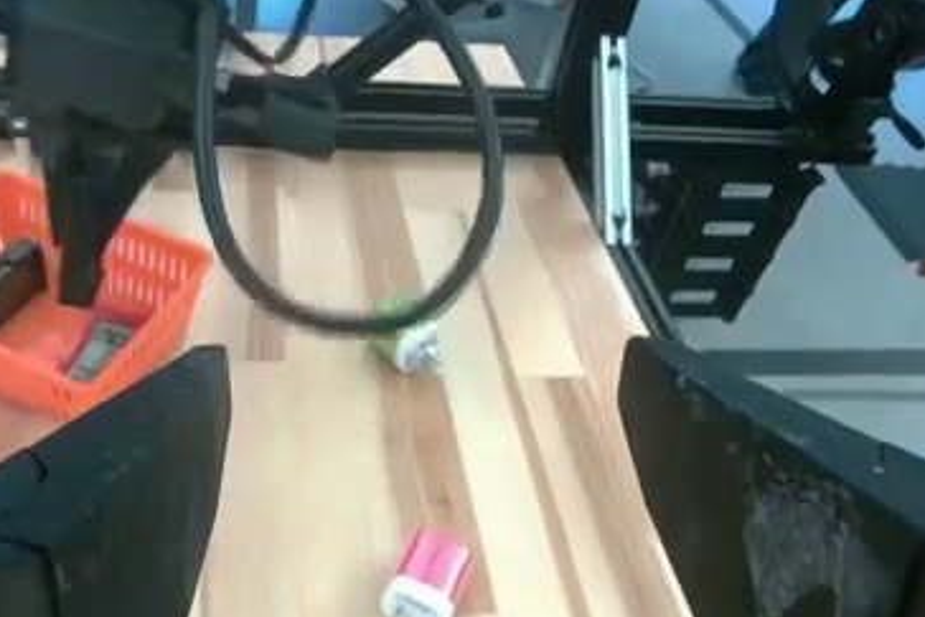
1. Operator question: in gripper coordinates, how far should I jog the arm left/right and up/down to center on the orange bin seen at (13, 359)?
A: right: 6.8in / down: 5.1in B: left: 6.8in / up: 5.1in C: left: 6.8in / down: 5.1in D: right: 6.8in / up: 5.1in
C
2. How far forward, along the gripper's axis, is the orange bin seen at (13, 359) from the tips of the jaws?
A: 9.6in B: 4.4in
A
